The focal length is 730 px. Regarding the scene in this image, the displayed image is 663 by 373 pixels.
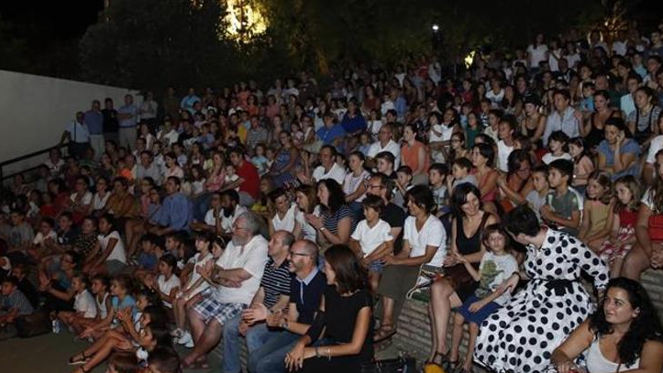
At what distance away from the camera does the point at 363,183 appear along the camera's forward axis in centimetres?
934

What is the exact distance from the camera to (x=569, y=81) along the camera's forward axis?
12.0 meters

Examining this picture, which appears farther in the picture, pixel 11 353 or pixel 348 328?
pixel 11 353

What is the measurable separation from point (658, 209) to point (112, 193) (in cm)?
917

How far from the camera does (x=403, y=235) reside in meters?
7.53

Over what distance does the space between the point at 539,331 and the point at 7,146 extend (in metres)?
14.8

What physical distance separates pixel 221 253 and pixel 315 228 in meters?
1.09

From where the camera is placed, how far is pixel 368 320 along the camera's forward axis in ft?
17.5

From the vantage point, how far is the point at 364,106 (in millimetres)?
14412

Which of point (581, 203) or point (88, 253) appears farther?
point (88, 253)

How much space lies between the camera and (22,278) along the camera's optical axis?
10.1 meters

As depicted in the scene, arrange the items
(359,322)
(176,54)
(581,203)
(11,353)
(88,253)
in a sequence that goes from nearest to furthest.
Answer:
(359,322) → (581,203) → (11,353) → (88,253) → (176,54)

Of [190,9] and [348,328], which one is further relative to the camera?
[190,9]

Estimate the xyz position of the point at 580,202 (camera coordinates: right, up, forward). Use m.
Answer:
(2.32, -0.15, 6.84)

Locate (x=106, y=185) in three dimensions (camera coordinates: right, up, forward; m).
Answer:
(-3.92, 0.02, 12.63)

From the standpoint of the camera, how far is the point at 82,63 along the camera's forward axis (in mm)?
22723

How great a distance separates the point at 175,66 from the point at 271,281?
15.8 meters

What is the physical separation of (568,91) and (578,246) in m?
5.06

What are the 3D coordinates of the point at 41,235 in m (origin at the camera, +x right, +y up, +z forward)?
(-4.58, -0.77, 11.42)

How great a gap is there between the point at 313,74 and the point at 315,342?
62.0ft

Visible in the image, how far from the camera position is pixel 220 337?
7.64 meters

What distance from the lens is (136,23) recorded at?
71.4ft

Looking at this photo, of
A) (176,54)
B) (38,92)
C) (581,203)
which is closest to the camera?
(581,203)
